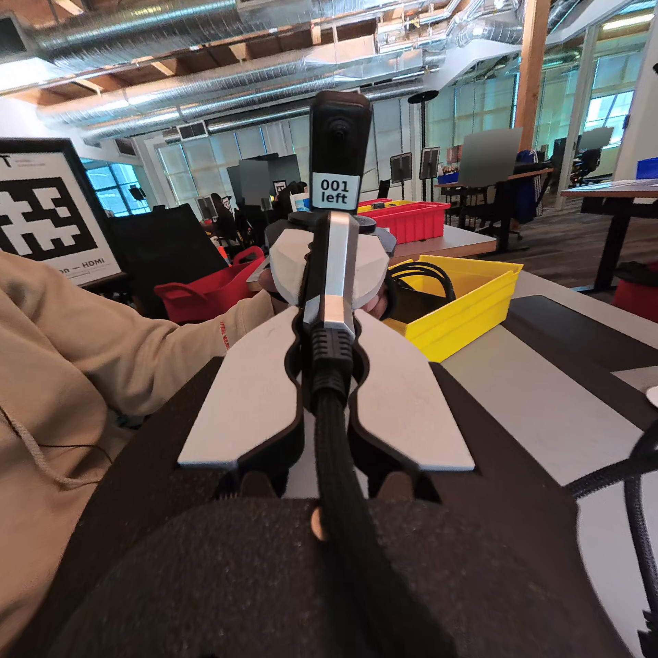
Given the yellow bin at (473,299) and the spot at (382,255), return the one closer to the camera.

The spot at (382,255).

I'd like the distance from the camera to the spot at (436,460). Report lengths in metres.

About 0.064 metres.

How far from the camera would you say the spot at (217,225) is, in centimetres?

About 413.2 centimetres.

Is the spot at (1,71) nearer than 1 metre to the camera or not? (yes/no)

No.

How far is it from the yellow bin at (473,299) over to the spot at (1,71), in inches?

About 198.6 inches.

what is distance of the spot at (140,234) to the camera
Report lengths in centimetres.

About 104.8 centimetres.

